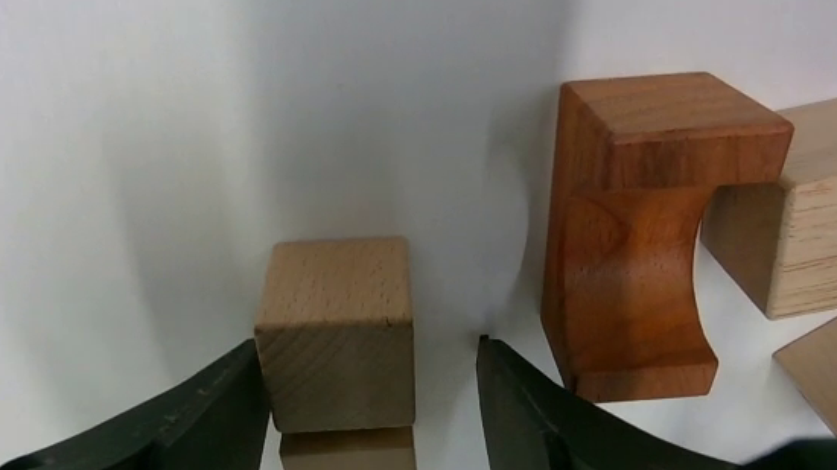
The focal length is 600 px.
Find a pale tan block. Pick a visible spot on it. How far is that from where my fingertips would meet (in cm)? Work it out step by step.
Where the fingertips would meet: pixel (372, 353), depth ≈ 14.9 cm
Pale tan block: pixel (798, 239), depth ≈ 10.2 cm
Forward = object depth - fingertip depth = 10.2 - 14.9 = -4.7 cm
Right of the fingertips ≈ 7.6 cm
Down from the fingertips ≈ -2.5 cm
Straight-line distance = sqrt(forward^2 + right^2 + down^2) = sqrt((-4.7)^2 + 7.6^2 + (-2.5)^2) = 9.3 cm
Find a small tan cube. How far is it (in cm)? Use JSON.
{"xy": [335, 324], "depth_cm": 11.0}
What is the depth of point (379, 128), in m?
0.119
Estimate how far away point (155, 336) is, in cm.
14.7
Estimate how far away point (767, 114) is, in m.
0.094
